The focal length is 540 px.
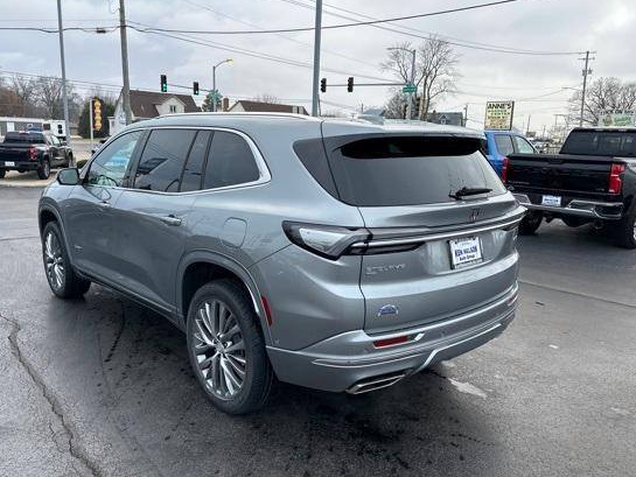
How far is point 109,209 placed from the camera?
4.34 metres

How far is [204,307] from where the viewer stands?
11.2ft

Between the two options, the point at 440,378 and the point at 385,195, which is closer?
the point at 385,195

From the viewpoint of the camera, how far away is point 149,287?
3.95 meters

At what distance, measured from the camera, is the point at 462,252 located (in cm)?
310

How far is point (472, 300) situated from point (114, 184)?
2955 mm

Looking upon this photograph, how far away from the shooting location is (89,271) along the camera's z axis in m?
4.78

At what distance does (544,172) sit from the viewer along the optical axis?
896cm

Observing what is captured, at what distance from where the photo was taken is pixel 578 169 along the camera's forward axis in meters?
8.60

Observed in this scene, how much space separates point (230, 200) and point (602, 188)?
7141mm

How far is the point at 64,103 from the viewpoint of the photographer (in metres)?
25.7

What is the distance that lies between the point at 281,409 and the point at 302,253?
125cm

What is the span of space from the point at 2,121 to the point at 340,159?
8920 cm

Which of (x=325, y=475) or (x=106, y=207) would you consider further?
(x=106, y=207)

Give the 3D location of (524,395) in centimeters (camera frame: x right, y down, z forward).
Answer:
(142, 108, 375)

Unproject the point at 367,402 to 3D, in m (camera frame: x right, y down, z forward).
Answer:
(0.32, 1.08, 3.57)

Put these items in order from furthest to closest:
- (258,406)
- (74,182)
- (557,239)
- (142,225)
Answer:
(557,239) > (74,182) > (142,225) > (258,406)

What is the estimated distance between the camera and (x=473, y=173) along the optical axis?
3.48m

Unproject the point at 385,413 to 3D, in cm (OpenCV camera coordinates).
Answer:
(43, 111, 343)

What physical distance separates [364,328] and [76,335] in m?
2.97

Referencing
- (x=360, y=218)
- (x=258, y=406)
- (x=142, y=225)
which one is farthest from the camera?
(x=142, y=225)

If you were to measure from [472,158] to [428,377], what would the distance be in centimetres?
161

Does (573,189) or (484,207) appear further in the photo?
(573,189)
